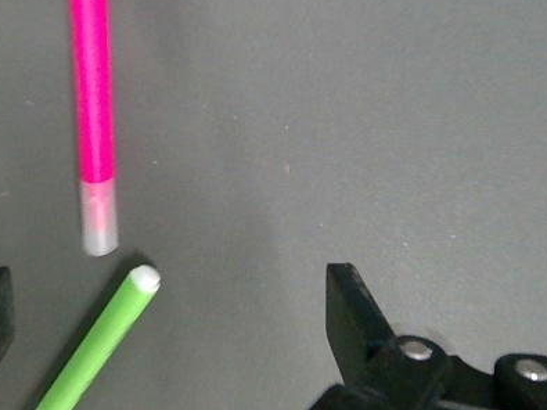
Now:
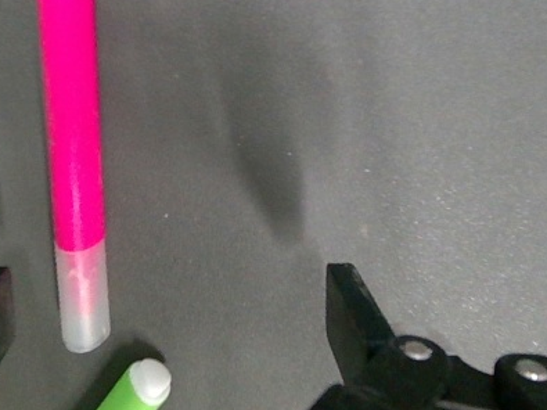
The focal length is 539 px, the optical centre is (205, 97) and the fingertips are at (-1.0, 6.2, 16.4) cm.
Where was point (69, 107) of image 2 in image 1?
[92, 87]
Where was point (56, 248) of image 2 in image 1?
[80, 182]
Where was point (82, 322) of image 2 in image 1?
[98, 234]
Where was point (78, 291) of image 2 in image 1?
[96, 212]
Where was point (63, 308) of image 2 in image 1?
[83, 224]
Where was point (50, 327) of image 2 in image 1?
[74, 237]
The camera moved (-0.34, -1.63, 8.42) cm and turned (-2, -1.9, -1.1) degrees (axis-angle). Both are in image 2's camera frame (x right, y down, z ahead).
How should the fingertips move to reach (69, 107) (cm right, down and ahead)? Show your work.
In image 1: (92, 87)
Lens distortion: small
Corrected for the turn = (92, 87) rotated by (2, 1.9, 1.1) degrees = (111, 66)
Shift in x = 111 - 69 = 42 px
Pixels from centre = 111 - 205 = -94 px
Depth = (focal length * move right - pixels from centre * move ahead) / shift = (539 * (-0.34) - (-94) * 8.42) / 42 = (-183.26 - (-791.48)) / 42 = 608.22 / 42 = 14.5 cm
Right of the camera = (x - centre x) * depth / focal length = (69 - 205) * 14.5 / 539 = -3.7 cm
Down from the camera = (y - centre y) * depth / focal length = (107 - 97) * 14.5 / 539 = 0.3 cm
Offset = (right, down, depth) - fingertips = (-3.7, 0.3, 14.5) - (-1.0, 6.2, 16.4) = (-2.7, -5.9, -1.9) cm
Between the fingers? no
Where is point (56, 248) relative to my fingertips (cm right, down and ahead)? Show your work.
In image 1: (80, 182)
Lens distortion: small
Corrected for the turn = (80, 182) rotated by (2, 1.9, 1.1) degrees = (98, 160)
Shift in y = 160 - 248 = -88 px
Pixels from centre = 160 - 97 = 63 px
Depth = (focal length * move down - pixels from centre * move ahead) / shift = (539 * (-1.63) - 63 * 8.42) / (-88) = (-878.57 - 530.46) / (-88) = -1409.03 / (-88) = 16.0 cm
Right of the camera = (x - centre x) * depth / focal length = (56 - 205) * 16.0 / 539 = -4.4 cm
Down from the camera = (y - centre y) * depth / focal length = (248 - 97) * 16.0 / 539 = 4.5 cm
Offset = (right, down, depth) - fingertips = (-4.4, 4.5, 16.0) - (-1.0, 6.2, 16.4) = (-3.4, -1.7, -0.4) cm
Between the fingers? no
